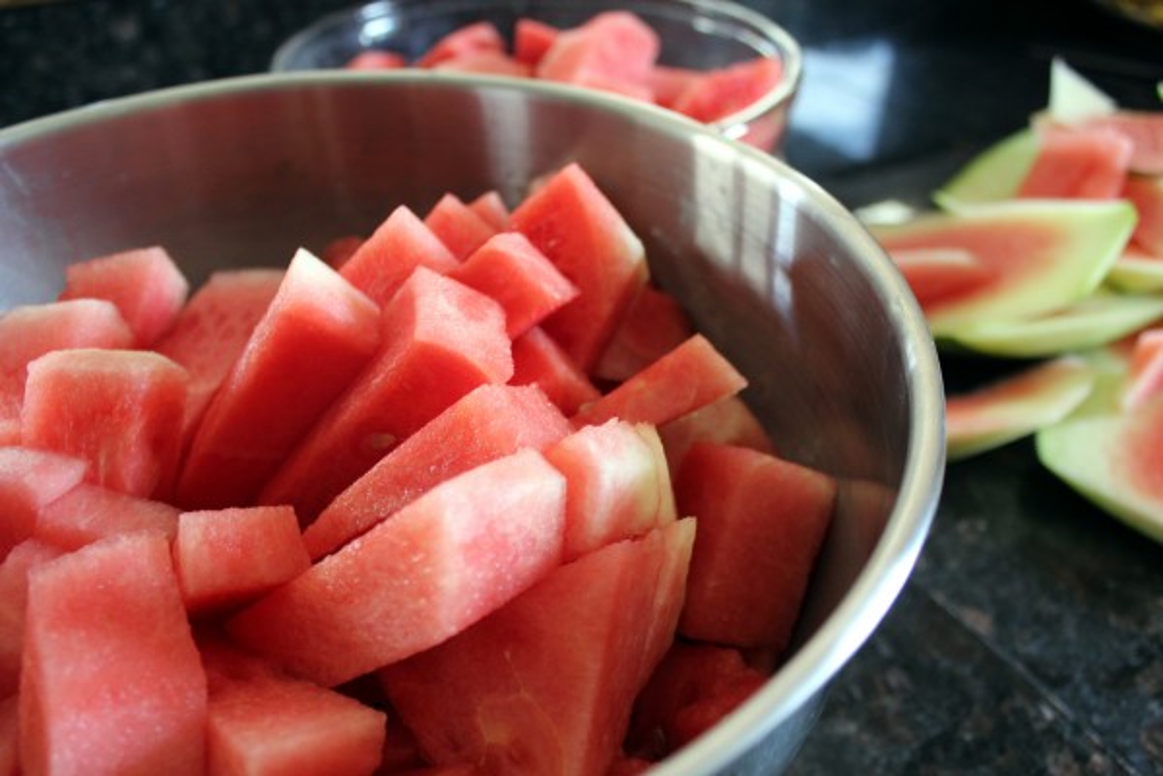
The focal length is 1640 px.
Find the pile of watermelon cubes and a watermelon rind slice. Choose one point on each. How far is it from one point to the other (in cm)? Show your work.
Pile of watermelon cubes: at (596, 64), depth ~ 60.7 cm
Watermelon rind slice: at (1001, 247), depth ~ 66.4 cm
Offset across the image ~ 17.6 cm
Depth offset = 66.4 - 60.7 = 5.7 cm
Distance = sqrt(offset across the image**2 + depth offset**2) = sqrt(17.6**2 + 5.7**2) = 18.5 cm
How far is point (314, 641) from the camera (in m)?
0.413
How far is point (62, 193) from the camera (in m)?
0.513
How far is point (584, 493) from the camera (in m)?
0.414
